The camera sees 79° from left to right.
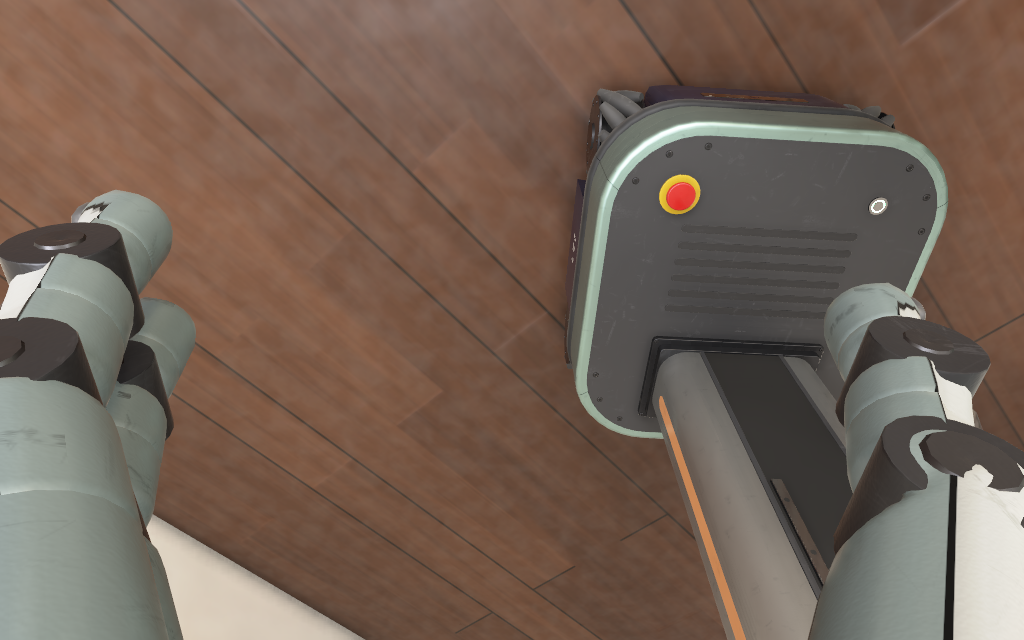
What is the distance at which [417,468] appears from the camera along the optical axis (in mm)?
1281

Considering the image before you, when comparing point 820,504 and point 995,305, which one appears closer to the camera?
point 820,504

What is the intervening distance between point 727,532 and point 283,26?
2.774 ft

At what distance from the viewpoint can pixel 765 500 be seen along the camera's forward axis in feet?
1.939

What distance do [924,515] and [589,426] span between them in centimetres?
117.5

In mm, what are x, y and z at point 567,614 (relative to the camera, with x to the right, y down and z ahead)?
(138, 730, 1531)

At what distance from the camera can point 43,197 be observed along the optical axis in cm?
98.2

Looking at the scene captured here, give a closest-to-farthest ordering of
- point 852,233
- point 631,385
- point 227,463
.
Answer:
point 852,233 < point 631,385 < point 227,463

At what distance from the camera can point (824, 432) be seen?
26.93 inches

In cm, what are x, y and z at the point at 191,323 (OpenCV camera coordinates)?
(-6.8, 0.1, 13.1)

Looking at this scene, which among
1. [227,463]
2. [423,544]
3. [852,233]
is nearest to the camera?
[852,233]

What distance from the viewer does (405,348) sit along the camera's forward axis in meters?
1.129

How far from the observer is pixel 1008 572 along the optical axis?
0.206 ft

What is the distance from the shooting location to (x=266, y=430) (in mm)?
1228

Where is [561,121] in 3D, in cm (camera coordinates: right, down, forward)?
(7.4, -29.7, 92.4)

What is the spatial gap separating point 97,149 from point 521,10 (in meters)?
0.674

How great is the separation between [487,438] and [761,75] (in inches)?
31.44

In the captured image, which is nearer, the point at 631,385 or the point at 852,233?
the point at 852,233

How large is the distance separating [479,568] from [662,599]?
45.7cm

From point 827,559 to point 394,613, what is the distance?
1.254 meters

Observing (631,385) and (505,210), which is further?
(505,210)

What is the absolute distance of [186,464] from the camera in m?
1.274

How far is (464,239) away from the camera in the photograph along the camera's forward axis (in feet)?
3.348
